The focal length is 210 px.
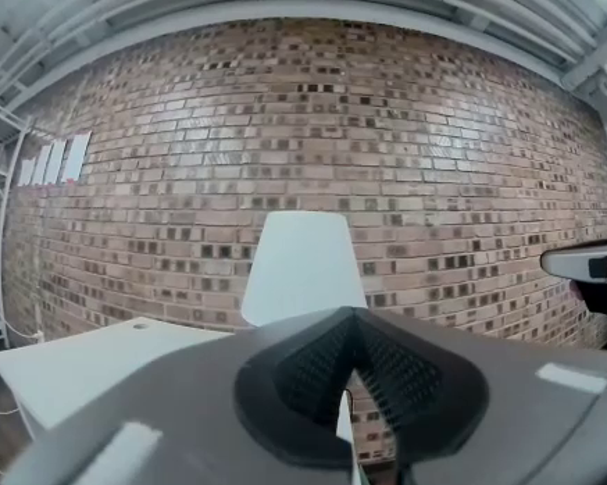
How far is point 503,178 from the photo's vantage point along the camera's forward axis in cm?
69.1

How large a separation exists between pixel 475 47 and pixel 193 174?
6.156ft

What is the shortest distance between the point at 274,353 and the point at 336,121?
0.895 meters

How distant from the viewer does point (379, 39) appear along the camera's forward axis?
773 millimetres

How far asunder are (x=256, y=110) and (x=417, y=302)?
103.3 centimetres

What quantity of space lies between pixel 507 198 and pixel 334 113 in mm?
930

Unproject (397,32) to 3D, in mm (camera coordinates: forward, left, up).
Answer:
(767, -499, 1230)

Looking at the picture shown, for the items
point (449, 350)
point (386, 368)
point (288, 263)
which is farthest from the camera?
point (288, 263)

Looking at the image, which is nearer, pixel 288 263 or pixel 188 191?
pixel 288 263

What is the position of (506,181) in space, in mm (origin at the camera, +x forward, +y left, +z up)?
(689, -976, 266)

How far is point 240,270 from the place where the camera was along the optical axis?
2.562 feet

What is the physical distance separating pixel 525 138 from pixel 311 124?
4.073 feet

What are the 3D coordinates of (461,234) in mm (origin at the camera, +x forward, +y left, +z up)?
(708, -645, 14)

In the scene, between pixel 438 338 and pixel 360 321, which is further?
pixel 360 321

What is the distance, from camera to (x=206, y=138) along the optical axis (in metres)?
0.818

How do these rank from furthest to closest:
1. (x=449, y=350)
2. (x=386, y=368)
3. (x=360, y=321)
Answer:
(x=360, y=321) → (x=386, y=368) → (x=449, y=350)

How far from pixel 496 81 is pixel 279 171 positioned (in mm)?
1450

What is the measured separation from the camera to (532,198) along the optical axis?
669 mm

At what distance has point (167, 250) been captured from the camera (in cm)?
81.1

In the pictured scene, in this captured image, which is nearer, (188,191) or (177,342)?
(177,342)

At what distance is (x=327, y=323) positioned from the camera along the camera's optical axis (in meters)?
0.098

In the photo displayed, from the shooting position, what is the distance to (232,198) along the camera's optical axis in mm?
794

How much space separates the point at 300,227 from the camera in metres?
0.313
